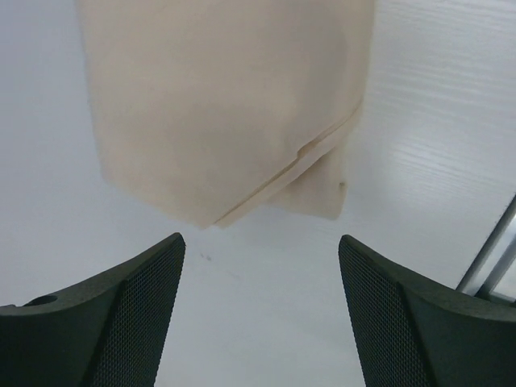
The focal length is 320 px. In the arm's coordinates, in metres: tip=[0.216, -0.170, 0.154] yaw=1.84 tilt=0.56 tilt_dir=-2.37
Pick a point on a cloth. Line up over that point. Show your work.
Cloth: pixel (226, 101)
Going straight down, the gripper lands at: (309, 162)
Error right in the image: about -0.054 m
Error up in the image: about 0.054 m
Image right, in the arm's axes = (cos(yaw), sin(yaw)) = (cos(1.84), sin(1.84)) = (-0.266, 0.964)
Image up, in the arm's axes = (-sin(yaw), cos(yaw)) = (-0.964, -0.266)
Move = error right * image right + error up * image up = -0.054 * (-0.266, 0.964) + 0.054 * (-0.964, -0.266) = (-0.038, -0.066) m
Goal = tip + move = (0.216, -0.170) + (-0.038, -0.066) = (0.178, -0.236) m
Length of the move = sqrt((-0.038)^2 + (-0.066)^2) = 0.076 m
Lined up before the move (within 0.02 m)? 0.076 >= 0.02, so no
